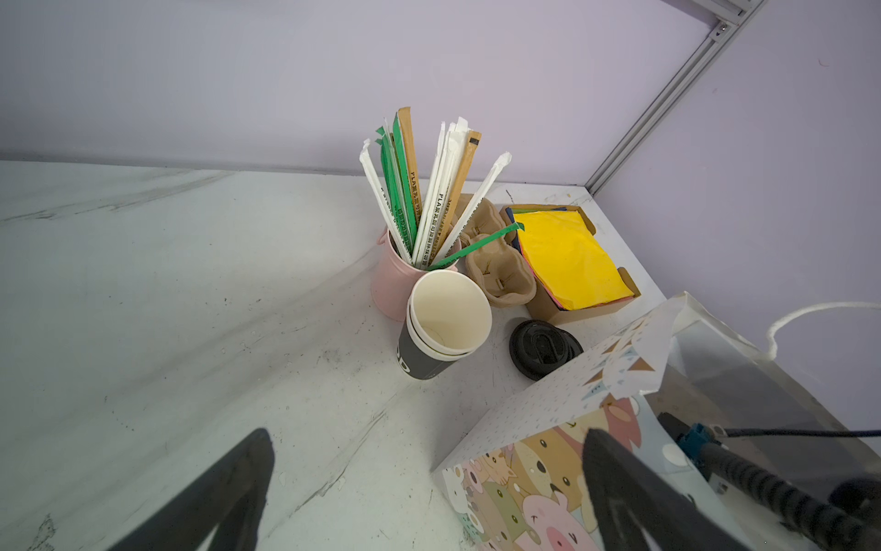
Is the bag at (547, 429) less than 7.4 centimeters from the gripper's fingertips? no
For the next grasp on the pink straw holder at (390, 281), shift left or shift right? left
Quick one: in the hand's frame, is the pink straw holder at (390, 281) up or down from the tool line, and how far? 9.4 centimeters down
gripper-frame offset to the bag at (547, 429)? 6.6 centimeters right, 6.8 centimeters down and 5.8 centimeters forward
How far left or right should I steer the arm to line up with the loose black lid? 15.9 centimeters right
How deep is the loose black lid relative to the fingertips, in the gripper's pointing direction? 29.1 centimeters
